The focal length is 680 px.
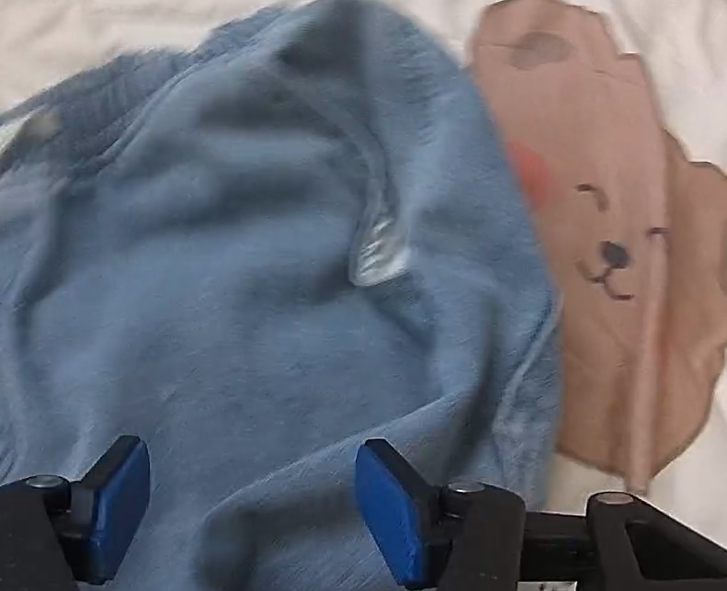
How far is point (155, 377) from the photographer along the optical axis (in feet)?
0.734

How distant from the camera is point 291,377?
0.757 ft

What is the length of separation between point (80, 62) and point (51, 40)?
24mm

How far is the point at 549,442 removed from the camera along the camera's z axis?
8.36 inches

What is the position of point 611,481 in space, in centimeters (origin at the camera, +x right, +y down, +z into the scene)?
(10.3, 7.4, 25.8)

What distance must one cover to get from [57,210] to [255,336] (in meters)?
0.104

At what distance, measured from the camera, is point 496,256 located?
233 millimetres

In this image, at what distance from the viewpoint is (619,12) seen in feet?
1.072

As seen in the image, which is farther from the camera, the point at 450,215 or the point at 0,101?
the point at 0,101

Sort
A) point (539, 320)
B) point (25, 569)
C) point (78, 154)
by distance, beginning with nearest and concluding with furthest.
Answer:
1. point (25, 569)
2. point (539, 320)
3. point (78, 154)

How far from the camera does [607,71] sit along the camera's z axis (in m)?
0.314

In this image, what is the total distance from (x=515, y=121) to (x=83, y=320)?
0.692 ft

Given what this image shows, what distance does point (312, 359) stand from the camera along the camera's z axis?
0.773 ft

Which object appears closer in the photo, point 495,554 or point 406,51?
point 495,554

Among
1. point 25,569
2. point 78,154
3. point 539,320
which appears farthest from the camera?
point 78,154

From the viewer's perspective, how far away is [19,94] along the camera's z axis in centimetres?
30.1

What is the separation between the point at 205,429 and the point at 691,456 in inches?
7.87

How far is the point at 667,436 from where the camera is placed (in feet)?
0.869

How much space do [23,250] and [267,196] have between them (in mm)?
104

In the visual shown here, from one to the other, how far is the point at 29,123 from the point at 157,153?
2.68 inches

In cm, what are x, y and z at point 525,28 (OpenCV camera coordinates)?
(8.7, -13.5, 32.6)

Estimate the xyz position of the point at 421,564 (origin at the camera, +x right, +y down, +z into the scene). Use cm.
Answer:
(0.9, 3.6, 8.8)

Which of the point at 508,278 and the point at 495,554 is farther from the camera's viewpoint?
the point at 508,278
